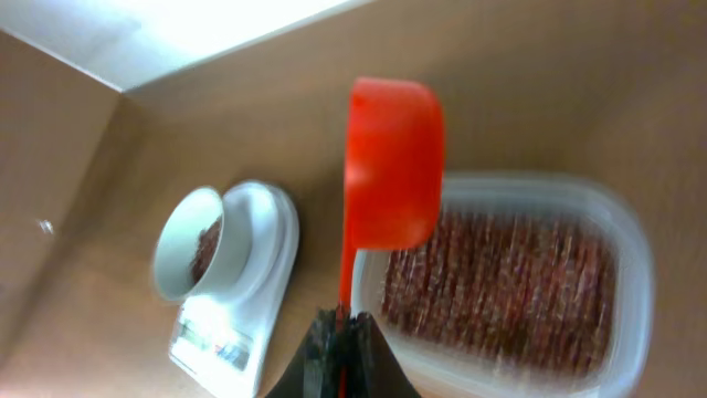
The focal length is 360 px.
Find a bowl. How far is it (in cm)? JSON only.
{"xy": [200, 209], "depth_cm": 41.9}
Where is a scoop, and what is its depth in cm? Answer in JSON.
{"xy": [393, 166], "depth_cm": 9.8}
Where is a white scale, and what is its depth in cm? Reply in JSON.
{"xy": [224, 325], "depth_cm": 39.2}
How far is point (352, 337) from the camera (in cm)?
7.9
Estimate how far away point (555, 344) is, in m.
0.192
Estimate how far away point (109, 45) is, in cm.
81.5
